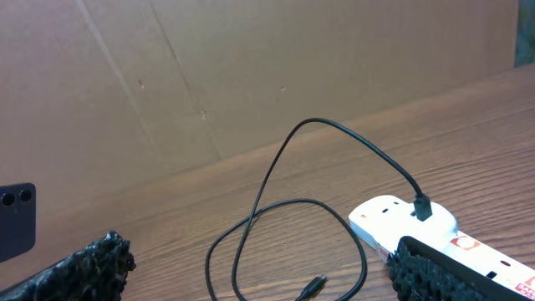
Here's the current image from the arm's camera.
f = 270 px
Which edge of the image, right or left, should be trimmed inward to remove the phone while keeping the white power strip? left
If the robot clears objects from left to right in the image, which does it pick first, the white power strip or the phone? the phone
